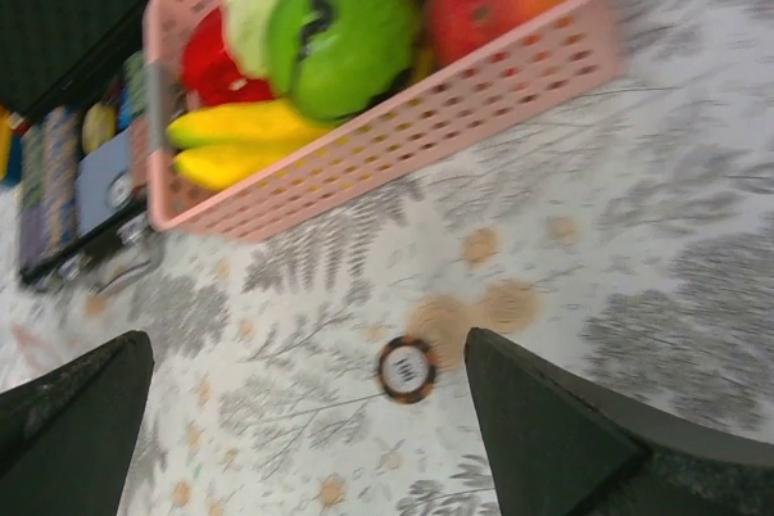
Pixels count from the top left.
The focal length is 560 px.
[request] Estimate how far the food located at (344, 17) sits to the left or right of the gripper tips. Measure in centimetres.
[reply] For the fingers to line up with the food located at (344, 17), the hand should shift 1.6 centimetres right.
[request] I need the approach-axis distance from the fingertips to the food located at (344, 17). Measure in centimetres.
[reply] The approach-axis offset between the TCP and the food located at (344, 17) is 16.9 centimetres.
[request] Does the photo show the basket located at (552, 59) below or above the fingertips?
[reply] The basket located at (552, 59) appears above the fingertips in the photo.
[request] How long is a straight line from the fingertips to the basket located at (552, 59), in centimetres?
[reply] Distance from the fingertips to the basket located at (552, 59): 20.0 centimetres.
